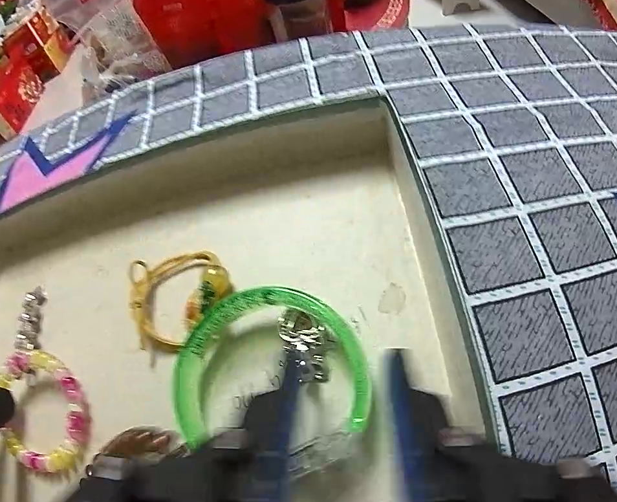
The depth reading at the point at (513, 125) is 0.200 m.
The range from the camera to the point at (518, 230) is 0.166 m.
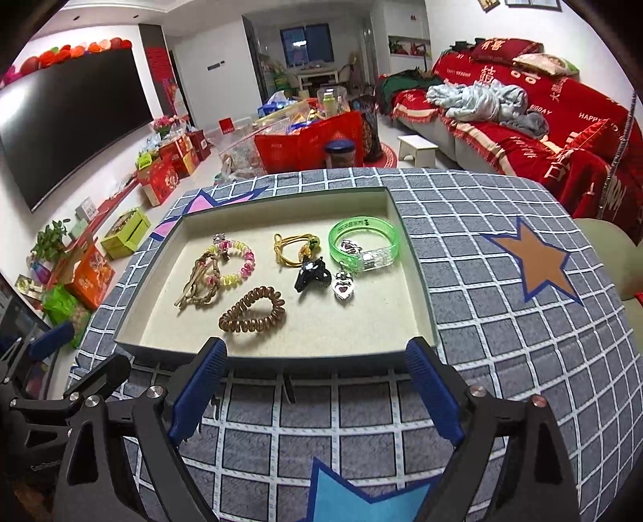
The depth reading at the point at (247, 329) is 0.200 m.
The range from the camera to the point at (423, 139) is 1.455 m.
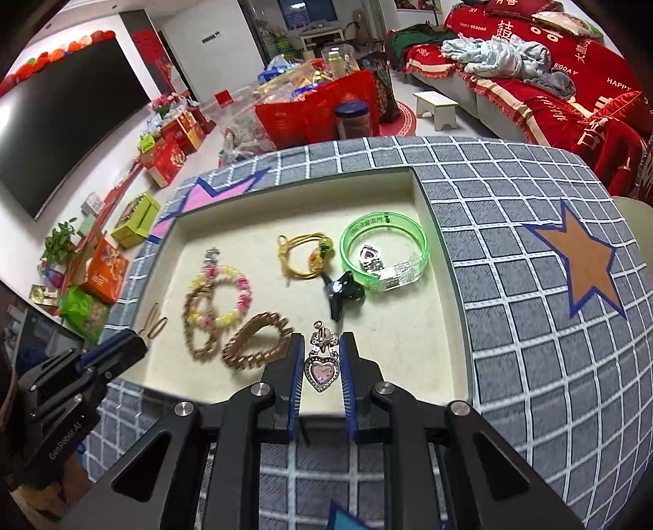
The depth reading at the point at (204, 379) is 0.189 m.
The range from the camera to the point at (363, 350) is 0.173 m.
